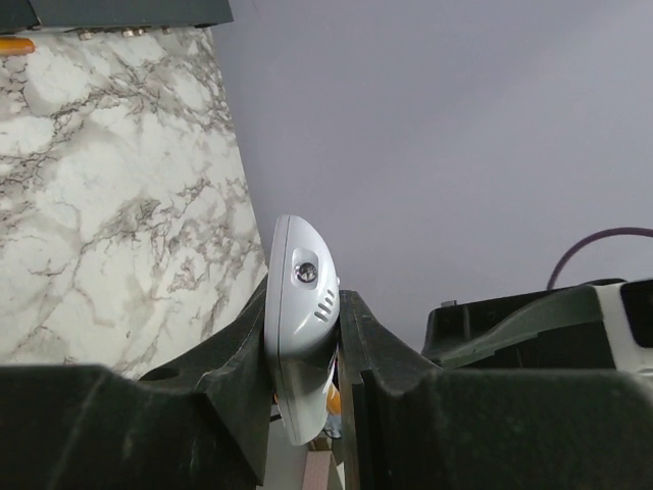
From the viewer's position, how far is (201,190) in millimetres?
555

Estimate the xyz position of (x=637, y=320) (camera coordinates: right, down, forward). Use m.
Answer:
(0.187, 0.042, 0.239)

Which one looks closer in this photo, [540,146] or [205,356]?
[205,356]

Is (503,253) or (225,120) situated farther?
(503,253)

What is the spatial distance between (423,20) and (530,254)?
1.500ft

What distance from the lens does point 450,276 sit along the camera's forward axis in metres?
0.79

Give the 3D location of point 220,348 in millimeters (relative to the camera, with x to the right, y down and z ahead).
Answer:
(-24, 22, 89)

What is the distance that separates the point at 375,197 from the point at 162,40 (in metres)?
0.42

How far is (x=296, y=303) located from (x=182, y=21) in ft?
1.59

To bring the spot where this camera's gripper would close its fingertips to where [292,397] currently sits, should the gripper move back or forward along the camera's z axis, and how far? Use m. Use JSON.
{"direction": "back", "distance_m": 0.024}

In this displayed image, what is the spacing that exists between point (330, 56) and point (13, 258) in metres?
0.57

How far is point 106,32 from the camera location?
38.5 centimetres

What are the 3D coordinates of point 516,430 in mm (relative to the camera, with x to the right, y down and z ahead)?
(15, 14, 31)

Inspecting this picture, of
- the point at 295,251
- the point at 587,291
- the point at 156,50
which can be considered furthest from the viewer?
the point at 156,50

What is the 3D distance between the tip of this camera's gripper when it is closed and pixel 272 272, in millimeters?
43

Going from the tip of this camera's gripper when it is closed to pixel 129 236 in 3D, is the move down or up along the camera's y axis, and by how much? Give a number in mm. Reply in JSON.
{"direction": "up", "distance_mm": 32}

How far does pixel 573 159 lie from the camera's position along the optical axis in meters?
0.69

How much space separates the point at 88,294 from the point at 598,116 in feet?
2.52

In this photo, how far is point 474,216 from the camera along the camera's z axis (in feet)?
2.43

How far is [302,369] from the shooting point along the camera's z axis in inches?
4.51

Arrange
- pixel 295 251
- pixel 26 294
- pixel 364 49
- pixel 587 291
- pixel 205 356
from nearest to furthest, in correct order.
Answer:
pixel 205 356 → pixel 295 251 → pixel 587 291 → pixel 26 294 → pixel 364 49

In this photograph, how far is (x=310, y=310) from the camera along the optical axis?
10.7 cm

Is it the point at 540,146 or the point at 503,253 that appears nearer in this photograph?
the point at 540,146

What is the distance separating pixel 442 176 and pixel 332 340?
2.155 ft

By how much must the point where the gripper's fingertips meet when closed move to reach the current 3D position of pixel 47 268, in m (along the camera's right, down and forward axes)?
(-0.203, -0.005, 0.144)

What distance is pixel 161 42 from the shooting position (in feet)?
1.63

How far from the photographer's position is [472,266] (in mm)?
776
